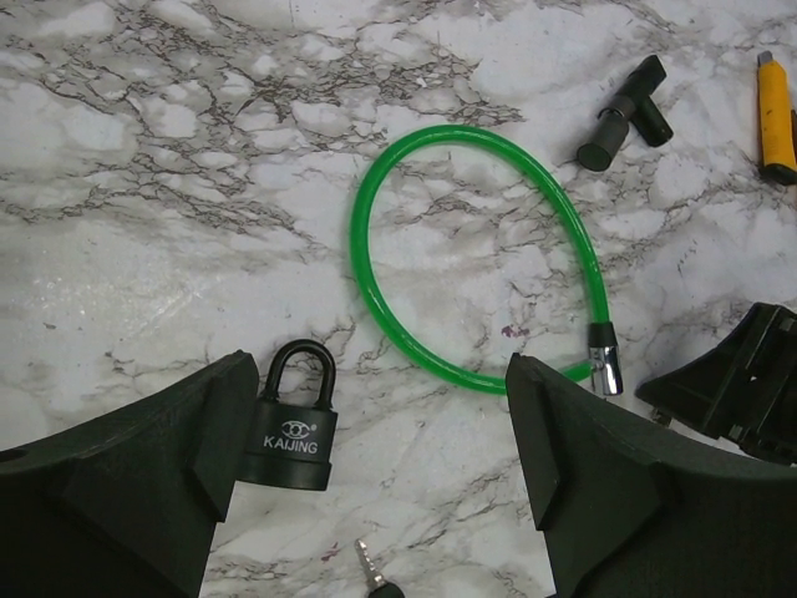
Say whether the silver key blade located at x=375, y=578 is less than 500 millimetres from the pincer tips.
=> Yes.
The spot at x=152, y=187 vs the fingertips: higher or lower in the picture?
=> Higher.
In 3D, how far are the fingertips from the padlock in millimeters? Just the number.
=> 163
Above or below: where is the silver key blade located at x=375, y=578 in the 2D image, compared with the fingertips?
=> Below.
